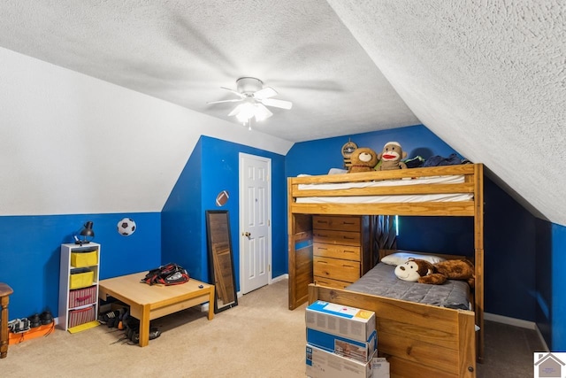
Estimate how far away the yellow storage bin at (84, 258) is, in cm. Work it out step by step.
Edges: (70, 260), (98, 258)
True size ~ 29.7 cm
Size in pixels = sqrt((98 - 70)**2 + (260 - 258)**2) = 28 px
Focal length ~ 280 px
Depth = focal length * true size / size in pixels = 280 * 29.7 / 28 = 297.0 cm
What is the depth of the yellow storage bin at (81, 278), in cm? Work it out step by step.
Edges: (69, 281), (94, 278)
True size ~ 26.8 cm
Size in pixels = sqrt((94 - 69)**2 + (281 - 278)**2) = 25 px
Depth = focal length * true size / size in pixels = 280 * 26.8 / 25 = 300.2 cm
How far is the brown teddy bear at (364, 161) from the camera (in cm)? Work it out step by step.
Edges: (350, 160), (378, 160)
True size ~ 31.1 cm
Size in pixels = 378 - 350 = 28 px
Depth = focal length * true size / size in pixels = 280 * 31.1 / 28 = 311.0 cm
